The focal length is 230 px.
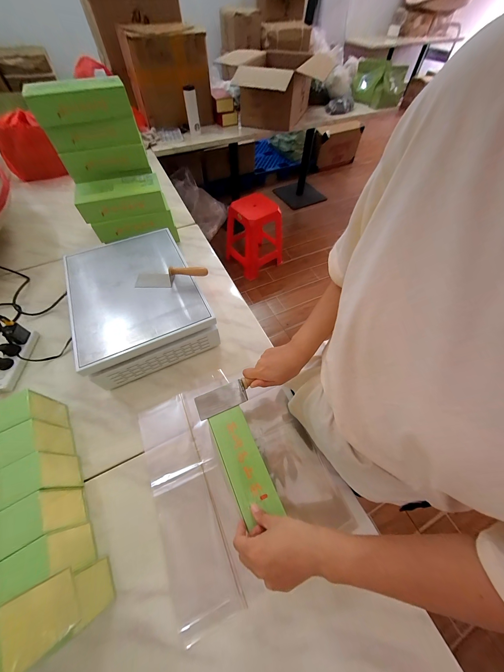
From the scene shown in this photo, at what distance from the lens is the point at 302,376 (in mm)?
481

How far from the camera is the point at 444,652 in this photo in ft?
1.21

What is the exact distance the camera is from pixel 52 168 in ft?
4.05

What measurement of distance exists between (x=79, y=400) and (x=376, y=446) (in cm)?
66.1

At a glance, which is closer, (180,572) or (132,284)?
(180,572)

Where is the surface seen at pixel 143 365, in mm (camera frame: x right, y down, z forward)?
(-269, 72, 572)

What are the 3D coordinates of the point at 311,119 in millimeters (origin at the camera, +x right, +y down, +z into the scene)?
(458, -1652, 1764)

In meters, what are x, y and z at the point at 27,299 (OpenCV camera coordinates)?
(-0.732, -0.121, 0.752)

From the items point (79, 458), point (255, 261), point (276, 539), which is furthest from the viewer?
point (255, 261)

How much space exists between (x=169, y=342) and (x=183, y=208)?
0.77 meters

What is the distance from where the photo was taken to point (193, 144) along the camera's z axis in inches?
55.61

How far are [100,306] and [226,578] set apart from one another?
2.050ft

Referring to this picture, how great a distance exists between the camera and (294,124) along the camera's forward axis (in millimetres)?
1624

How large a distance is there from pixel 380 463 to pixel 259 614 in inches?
13.52

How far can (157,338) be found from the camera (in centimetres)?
52.6

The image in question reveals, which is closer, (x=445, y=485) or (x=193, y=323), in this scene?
(x=445, y=485)

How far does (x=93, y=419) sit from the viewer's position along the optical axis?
56.3 cm

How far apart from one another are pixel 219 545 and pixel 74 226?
3.848 feet

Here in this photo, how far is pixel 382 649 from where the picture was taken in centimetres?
37.6

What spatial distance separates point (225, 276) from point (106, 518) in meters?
0.72

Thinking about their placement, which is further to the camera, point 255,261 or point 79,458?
point 255,261

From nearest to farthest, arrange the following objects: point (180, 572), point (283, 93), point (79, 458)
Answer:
point (180, 572)
point (79, 458)
point (283, 93)

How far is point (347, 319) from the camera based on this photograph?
11.36 inches
